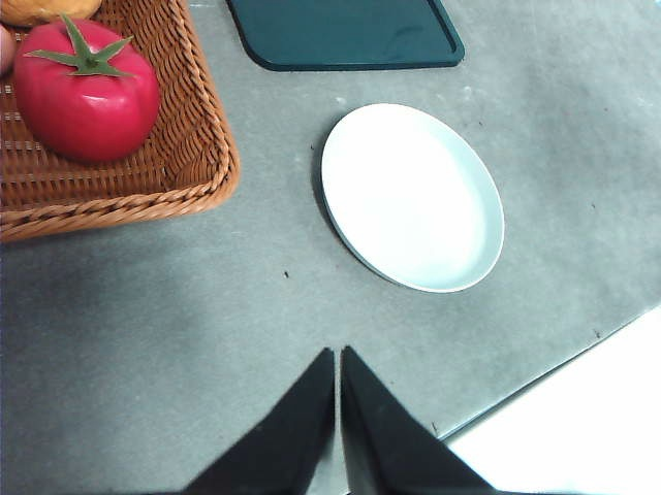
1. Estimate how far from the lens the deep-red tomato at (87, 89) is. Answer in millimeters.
about 256 millimeters
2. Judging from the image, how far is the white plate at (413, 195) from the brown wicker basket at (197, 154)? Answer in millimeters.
about 204 millimeters
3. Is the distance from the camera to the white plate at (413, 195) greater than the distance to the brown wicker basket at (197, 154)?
yes
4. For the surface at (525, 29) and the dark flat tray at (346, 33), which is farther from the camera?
the surface at (525, 29)
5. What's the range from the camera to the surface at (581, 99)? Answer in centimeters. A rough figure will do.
about 64 centimeters
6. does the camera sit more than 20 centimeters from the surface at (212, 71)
yes
